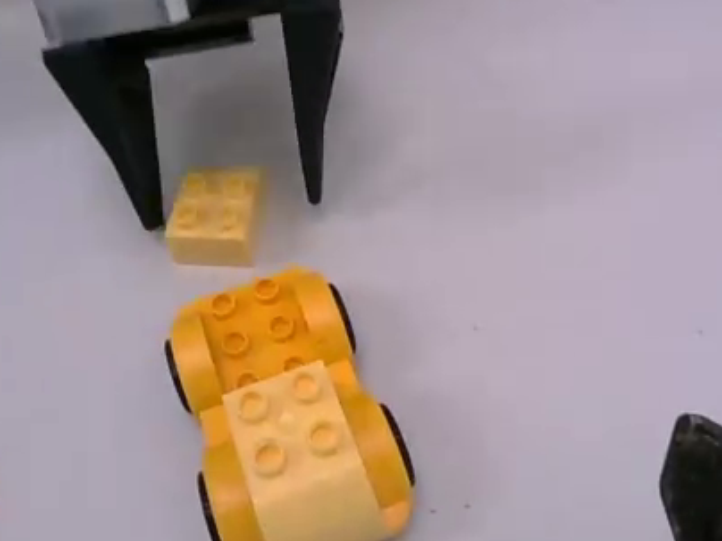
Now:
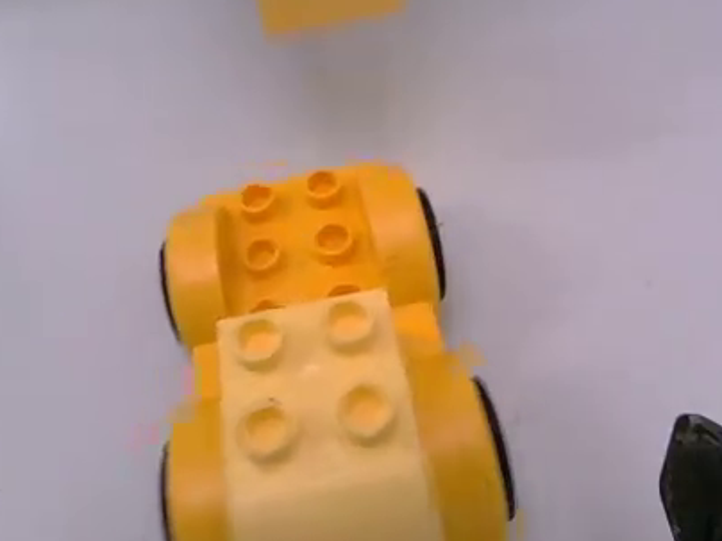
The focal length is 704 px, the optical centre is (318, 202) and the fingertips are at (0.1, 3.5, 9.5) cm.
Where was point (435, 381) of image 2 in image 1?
[358, 410]
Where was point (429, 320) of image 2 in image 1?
[349, 371]
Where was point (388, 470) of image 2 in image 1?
[341, 468]
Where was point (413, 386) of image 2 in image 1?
[347, 417]
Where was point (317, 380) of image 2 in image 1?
[291, 423]
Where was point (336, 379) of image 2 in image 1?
[303, 420]
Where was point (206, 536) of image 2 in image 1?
[239, 525]
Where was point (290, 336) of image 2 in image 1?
[270, 399]
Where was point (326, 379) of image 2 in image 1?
[296, 421]
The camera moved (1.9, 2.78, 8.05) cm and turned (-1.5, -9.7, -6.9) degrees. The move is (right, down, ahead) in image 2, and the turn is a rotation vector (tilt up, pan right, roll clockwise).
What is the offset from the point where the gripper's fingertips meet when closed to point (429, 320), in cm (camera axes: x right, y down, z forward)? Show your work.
Same point in image 1: (349, 371)
Lens distortion: small
Without the rotation = (349, 371) rotated by (1.5, 9.7, 6.9) degrees = (450, 365)
Shift in y = 365 − 320 = 45 px
Pixels from centre = 365 − 202 = 163 px
Depth = (focal length × move down − pixels from centre × move ahead) / shift = (704 × 2.78 − 163 × 8.05) / 45 = (1957.12 − 1312.15) / 45 = 644.97 / 45 = 14.3 cm
Right of the camera = (x − centre x) × depth / focal length = (429 − 318) × 14.3 / 704 = 2.3 cm
Down from the camera = (y − centre y) × depth / focal length = (320 − 202) × 14.3 / 704 = 2.4 cm
Offset = (right, down, depth) − fingertips = (2.3, 2.4, 14.3) − (0.1, 3.5, 9.5) = (2.2, -1.1, 4.8) cm
Would closing now pinch that exact spot? no
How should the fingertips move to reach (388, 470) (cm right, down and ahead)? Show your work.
Same point in image 1: (341, 468)
Lens distortion: small
Without the rotation = (341, 468) rotated by (1.5, 9.7, 6.9) degrees = (429, 459)
Shift in x = 429 − 388 = 41 px
Pixels from centre = 429 − 318 = 111 px
Depth = (focal length × move right − pixels from centre × move ahead) / shift = (704 × 1.9 − 111 × 8.05) / 41 = (1337.6 − 893.55) / 41 = 444.05 / 41 = 10.8 cm
Right of the camera = (x − centre x) × depth / focal length = (388 − 318) × 10.8 / 704 = 1.1 cm
Down from the camera = (y − centre y) × depth / focal length = (470 − 202) × 10.8 / 704 = 4.1 cm
Offset = (right, down, depth) − fingertips = (1.1, 4.1, 10.8) − (0.1, 3.5, 9.5) = (1.0, 0.6, 1.3) cm
Would closing now pinch that exact spot? maybe
